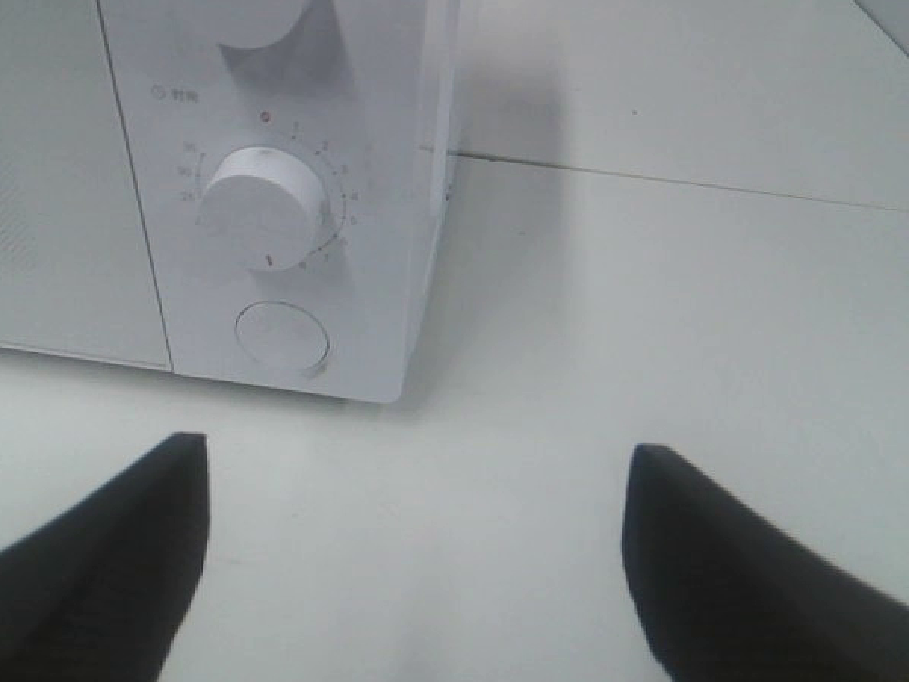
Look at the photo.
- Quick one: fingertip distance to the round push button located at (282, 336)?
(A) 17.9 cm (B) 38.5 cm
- (A)
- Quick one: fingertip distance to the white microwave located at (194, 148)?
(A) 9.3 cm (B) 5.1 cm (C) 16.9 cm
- (C)
